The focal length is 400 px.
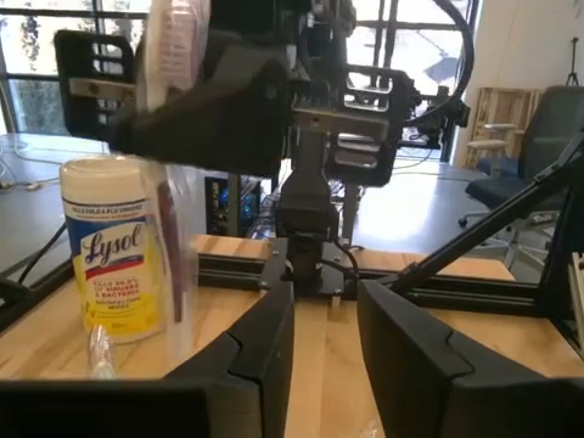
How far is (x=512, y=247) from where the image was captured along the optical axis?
2387mm

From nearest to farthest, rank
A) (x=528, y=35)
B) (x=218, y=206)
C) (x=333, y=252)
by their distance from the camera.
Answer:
(x=333, y=252)
(x=218, y=206)
(x=528, y=35)

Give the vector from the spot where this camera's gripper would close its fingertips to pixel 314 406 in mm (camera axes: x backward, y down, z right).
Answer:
(-295, 175, 13)

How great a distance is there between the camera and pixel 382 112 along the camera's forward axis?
0.188 metres

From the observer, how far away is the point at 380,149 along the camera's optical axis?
0.633ft

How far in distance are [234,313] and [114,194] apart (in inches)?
9.18

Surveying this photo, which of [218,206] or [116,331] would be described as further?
[218,206]

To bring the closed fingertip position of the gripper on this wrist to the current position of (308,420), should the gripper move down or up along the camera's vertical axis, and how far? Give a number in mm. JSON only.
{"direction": "down", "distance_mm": 180}

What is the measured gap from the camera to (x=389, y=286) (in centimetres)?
58.2

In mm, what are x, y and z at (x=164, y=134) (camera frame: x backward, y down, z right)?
(-142, -30, -46)

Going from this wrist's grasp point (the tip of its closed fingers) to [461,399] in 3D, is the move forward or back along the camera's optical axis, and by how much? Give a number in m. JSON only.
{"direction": "back", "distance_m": 0.055}

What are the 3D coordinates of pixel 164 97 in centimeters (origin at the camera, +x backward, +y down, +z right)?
(-15.7, -4.8, -5.1)

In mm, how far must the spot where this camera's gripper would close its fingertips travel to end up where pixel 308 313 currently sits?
468

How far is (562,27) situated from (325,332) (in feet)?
14.962

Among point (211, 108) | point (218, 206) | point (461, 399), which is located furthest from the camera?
point (218, 206)

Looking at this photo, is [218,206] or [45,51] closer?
[218,206]

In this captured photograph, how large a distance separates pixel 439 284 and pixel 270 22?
51.6cm

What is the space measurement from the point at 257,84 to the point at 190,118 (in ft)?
0.119

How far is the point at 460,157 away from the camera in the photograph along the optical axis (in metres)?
4.469

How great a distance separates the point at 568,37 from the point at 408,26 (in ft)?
4.965

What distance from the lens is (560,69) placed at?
385.2cm

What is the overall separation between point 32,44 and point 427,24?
4.482m

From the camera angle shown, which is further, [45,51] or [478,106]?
[45,51]

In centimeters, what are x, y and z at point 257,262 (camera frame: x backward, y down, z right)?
(-65.7, 7.2, -5.8)

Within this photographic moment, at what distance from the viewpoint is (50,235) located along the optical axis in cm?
274.3

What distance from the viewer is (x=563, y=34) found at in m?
3.755

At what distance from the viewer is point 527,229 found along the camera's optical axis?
2.159m
